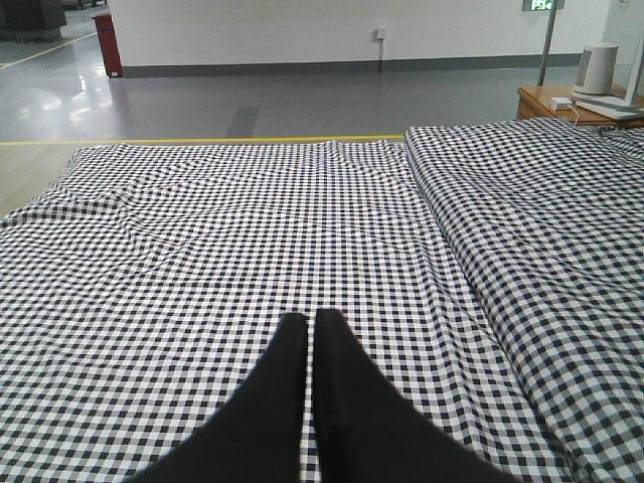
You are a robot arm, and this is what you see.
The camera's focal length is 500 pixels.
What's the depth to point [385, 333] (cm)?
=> 77.3 cm
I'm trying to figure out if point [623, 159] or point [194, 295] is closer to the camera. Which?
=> point [194, 295]
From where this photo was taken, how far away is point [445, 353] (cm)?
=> 72.1 cm
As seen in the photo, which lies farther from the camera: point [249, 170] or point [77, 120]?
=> point [77, 120]
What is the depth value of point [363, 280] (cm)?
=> 89.6 cm
